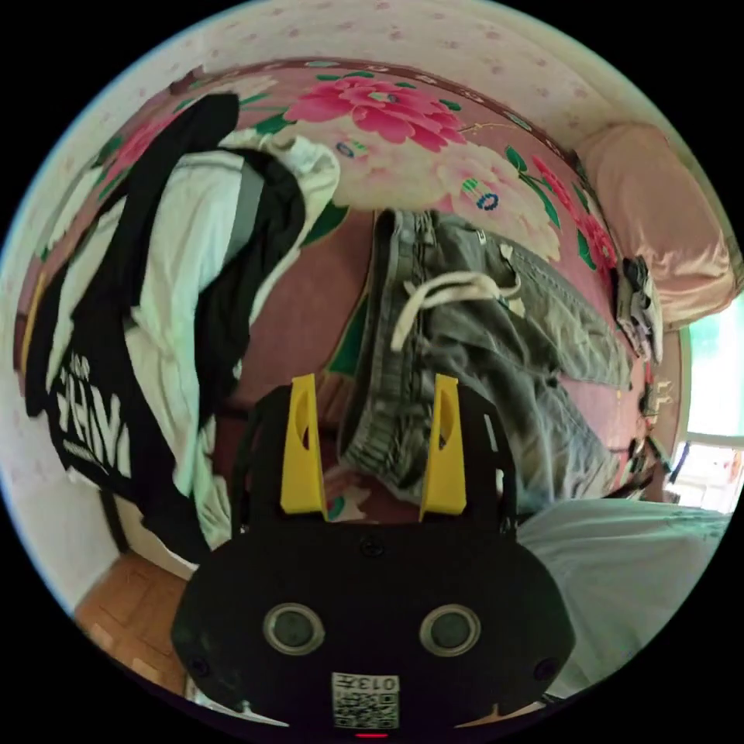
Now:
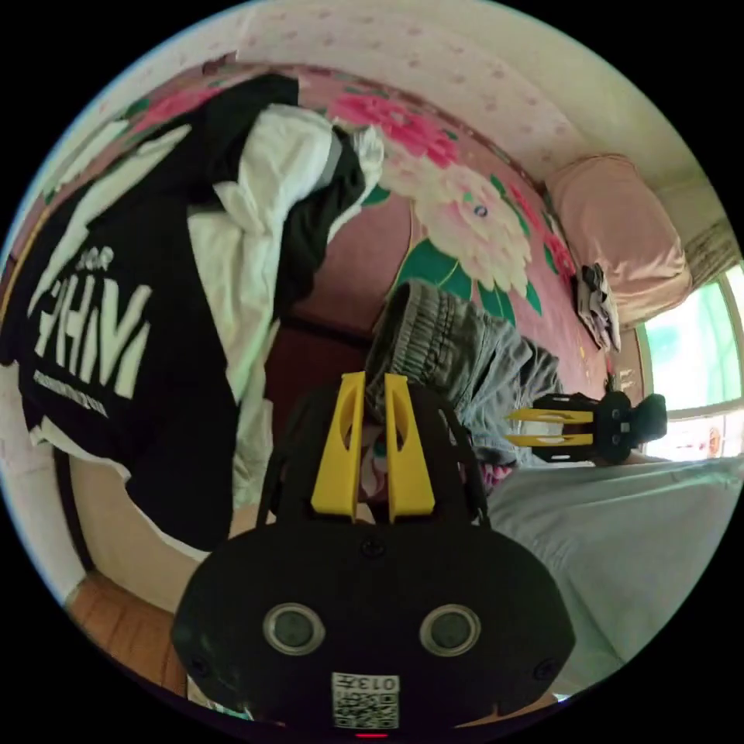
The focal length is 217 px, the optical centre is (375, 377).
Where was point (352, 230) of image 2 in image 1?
[287, 286]
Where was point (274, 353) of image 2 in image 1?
[220, 440]
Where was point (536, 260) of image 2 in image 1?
[567, 255]
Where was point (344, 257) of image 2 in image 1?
[276, 329]
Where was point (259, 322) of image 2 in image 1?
[187, 437]
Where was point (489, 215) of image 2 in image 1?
[500, 204]
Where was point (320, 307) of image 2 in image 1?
[252, 394]
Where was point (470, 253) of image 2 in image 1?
hidden
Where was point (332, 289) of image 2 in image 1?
[262, 372]
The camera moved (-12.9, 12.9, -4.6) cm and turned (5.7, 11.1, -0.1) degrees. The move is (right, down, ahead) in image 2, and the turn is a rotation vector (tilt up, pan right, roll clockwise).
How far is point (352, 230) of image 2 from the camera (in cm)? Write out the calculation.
Same point in image 1: (287, 286)
Lens distortion: too large to triangulate
Depth ≈ 28.4 cm
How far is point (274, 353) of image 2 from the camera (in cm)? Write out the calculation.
Same point in image 1: (220, 440)
Lens distortion: too large to triangulate
Depth ≈ 22.6 cm
